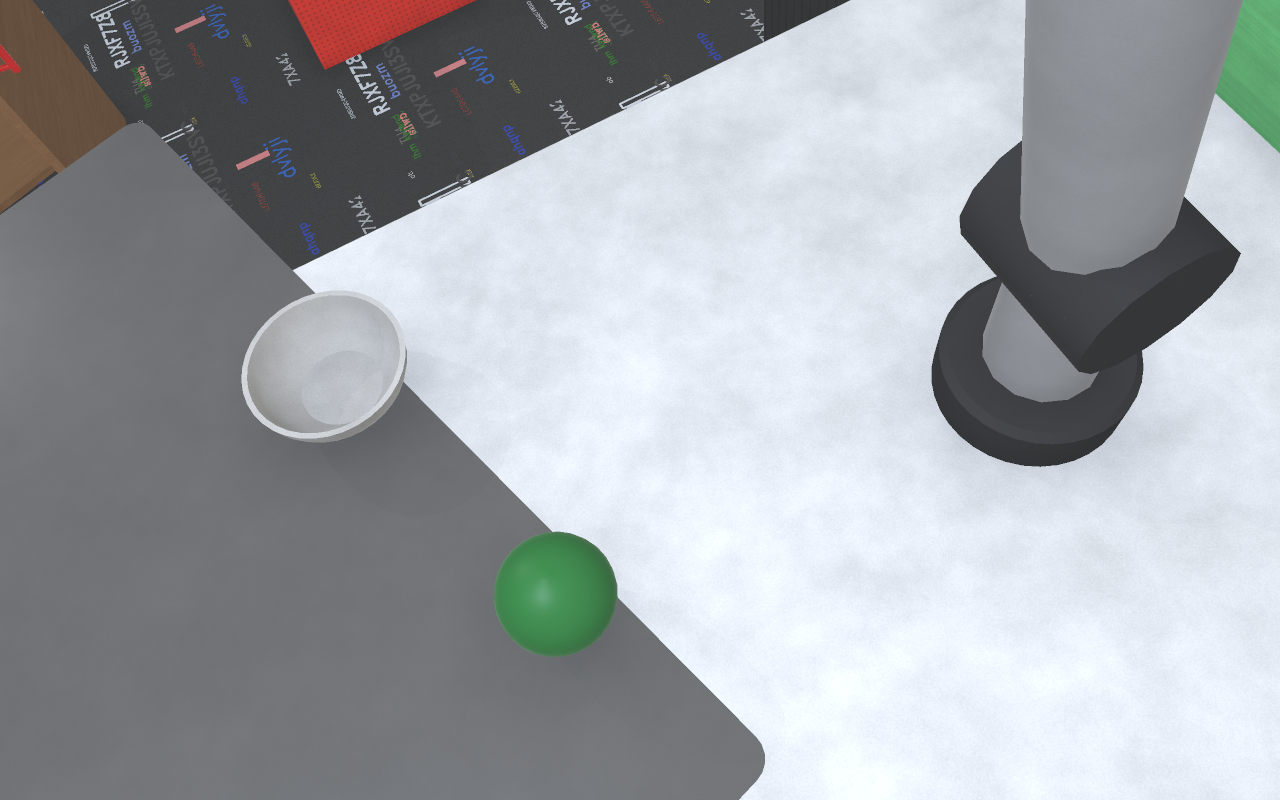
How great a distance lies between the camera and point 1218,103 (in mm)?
617

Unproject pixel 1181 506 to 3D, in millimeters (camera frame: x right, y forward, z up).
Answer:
(258, 517, -51)

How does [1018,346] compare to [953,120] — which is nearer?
[1018,346]

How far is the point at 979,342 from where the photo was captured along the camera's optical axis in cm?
52.7

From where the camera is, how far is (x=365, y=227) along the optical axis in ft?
5.962

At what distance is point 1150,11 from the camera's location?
0.884 feet

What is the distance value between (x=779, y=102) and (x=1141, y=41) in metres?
0.382

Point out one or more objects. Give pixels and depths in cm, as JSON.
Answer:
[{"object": "bowl", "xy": [325, 366], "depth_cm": 59.5}]

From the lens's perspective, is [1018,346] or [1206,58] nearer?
[1206,58]

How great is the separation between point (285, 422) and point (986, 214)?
0.361m

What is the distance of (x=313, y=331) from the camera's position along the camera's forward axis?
0.594m

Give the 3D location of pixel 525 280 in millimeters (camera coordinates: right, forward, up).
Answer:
(-64, 612, 67)

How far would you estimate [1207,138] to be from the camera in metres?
0.608

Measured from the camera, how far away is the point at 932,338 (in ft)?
1.870

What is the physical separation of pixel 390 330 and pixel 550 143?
4.391 feet

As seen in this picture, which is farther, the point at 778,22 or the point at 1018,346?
the point at 778,22

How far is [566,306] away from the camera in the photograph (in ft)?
1.974

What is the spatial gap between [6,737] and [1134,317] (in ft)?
1.781
